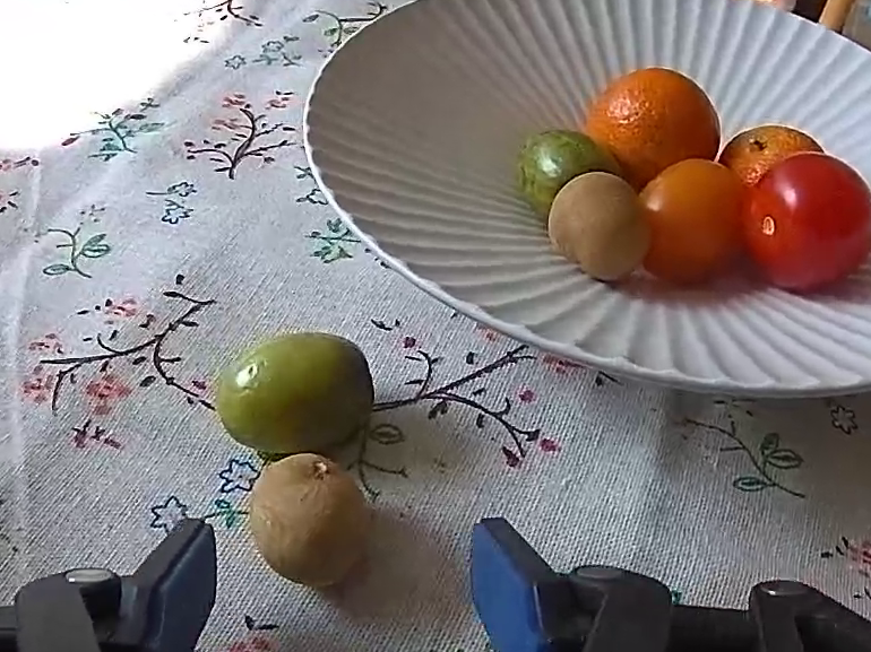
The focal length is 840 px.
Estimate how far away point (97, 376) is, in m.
0.21
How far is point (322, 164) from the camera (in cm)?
20.7
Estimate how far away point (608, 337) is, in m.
0.17
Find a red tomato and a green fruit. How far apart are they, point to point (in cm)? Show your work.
Red tomato: at (808, 214), depth ≈ 18.1 cm
Green fruit: at (299, 392), depth ≈ 17.9 cm
Difference in the image plane ≈ 12.9 cm
Depth difference = 18.1 − 17.9 = 0.2 cm
Total distance = √(difference in the image plane² + depth difference²) = √(12.9² + 0.2²) = 12.9 cm
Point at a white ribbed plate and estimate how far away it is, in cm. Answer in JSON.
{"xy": [424, 112], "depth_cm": 25.0}
